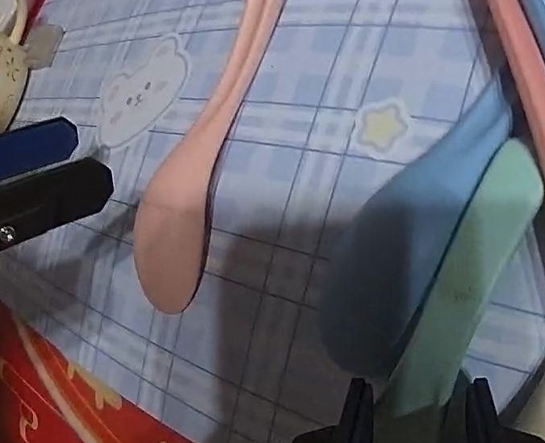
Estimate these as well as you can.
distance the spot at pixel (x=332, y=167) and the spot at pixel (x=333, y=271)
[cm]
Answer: 3.7 centimetres
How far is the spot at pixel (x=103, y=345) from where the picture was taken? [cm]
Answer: 21.4 centimetres
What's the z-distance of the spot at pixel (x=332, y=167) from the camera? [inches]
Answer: 6.4 inches
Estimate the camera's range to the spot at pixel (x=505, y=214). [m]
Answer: 0.113 metres
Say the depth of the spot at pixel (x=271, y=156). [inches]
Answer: 7.0 inches
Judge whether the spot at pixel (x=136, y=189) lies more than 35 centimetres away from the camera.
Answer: no
